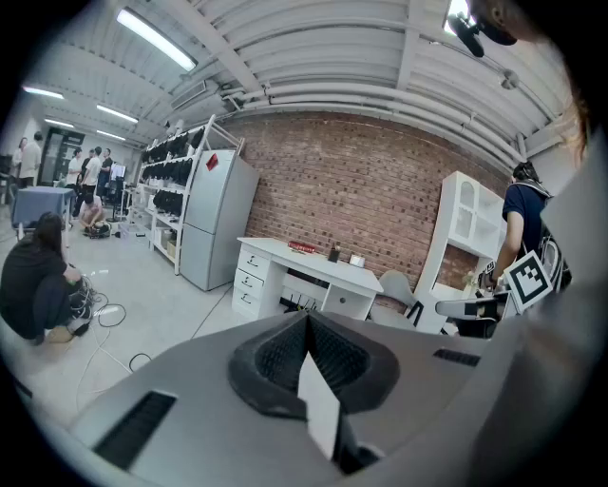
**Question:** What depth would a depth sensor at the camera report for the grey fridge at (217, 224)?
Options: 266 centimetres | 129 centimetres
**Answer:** 129 centimetres

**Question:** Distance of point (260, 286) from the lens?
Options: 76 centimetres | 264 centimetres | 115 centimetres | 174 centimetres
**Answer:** 115 centimetres

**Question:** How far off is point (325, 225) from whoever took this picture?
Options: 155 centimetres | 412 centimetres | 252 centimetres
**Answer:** 155 centimetres

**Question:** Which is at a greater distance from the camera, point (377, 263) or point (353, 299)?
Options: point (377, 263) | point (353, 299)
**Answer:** point (377, 263)

